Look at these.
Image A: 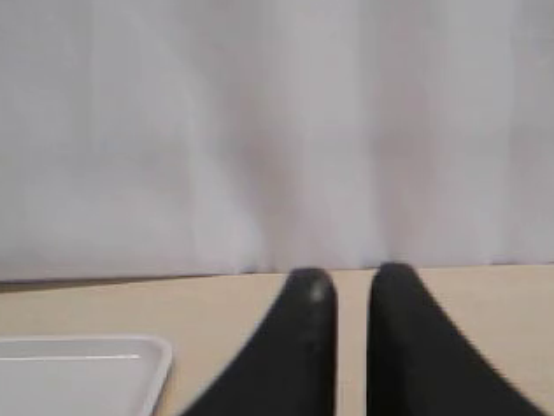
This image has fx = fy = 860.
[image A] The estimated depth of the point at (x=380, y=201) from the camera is 70 cm.
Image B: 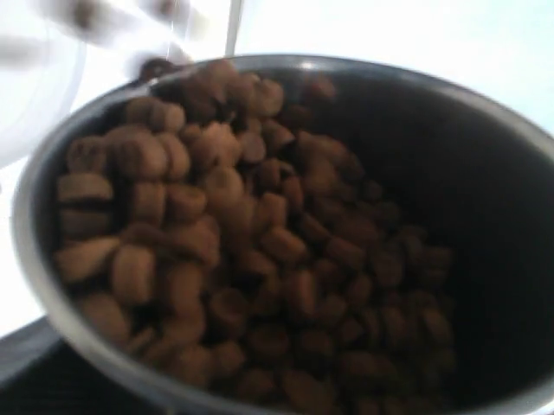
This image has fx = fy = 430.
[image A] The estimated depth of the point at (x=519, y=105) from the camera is 67 cm.
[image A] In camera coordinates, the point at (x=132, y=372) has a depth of 60 cm.
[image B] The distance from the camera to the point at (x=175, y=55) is 42 cm.
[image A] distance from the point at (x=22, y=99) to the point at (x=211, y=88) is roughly 14 cm
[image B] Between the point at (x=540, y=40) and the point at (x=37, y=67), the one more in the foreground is the point at (x=37, y=67).
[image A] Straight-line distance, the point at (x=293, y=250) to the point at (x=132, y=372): 18 cm.
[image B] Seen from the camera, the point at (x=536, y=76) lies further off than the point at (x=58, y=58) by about 9 cm.
